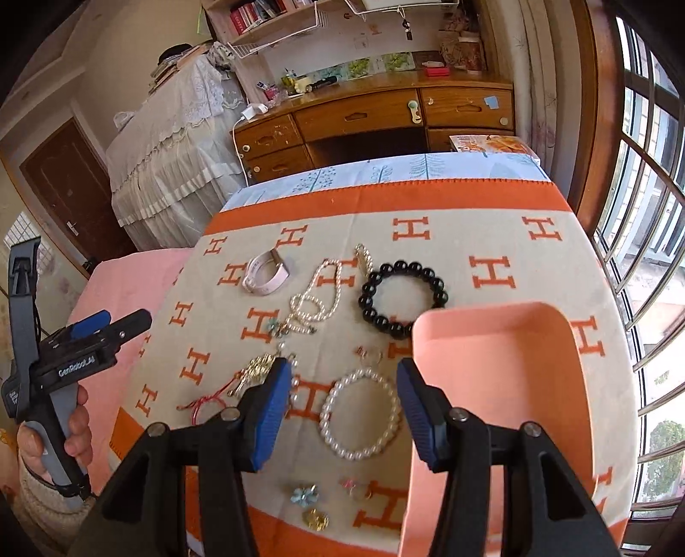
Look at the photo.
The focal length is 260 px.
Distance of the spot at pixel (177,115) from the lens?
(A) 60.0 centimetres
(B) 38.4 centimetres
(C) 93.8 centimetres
(C) 93.8 centimetres

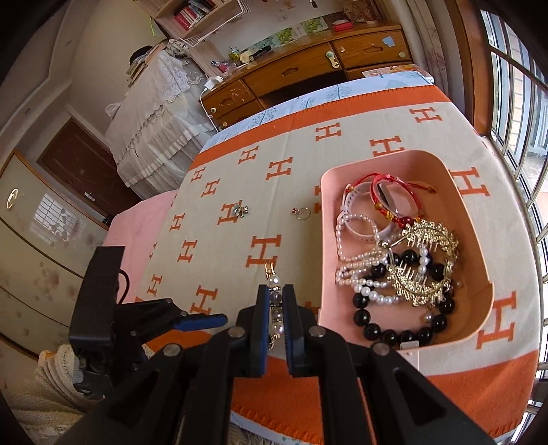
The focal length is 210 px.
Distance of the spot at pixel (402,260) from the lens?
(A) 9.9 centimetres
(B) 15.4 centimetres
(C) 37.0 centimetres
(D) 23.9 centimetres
(B) 15.4 centimetres

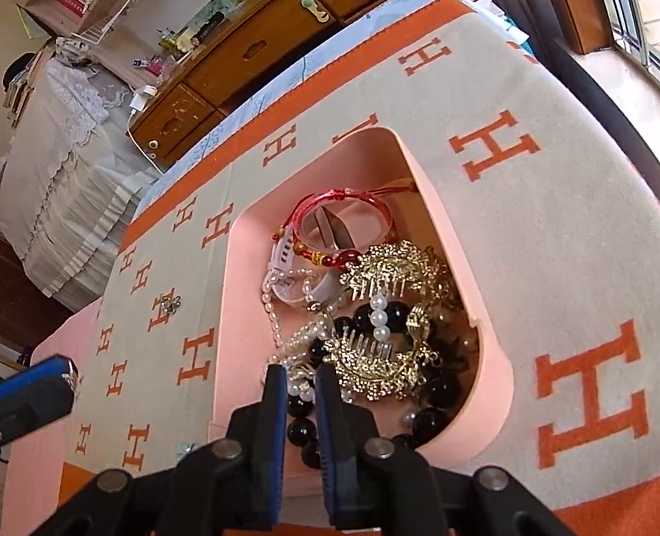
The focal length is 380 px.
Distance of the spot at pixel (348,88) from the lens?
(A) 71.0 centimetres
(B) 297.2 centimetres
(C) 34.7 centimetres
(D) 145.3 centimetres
(C) 34.7 centimetres

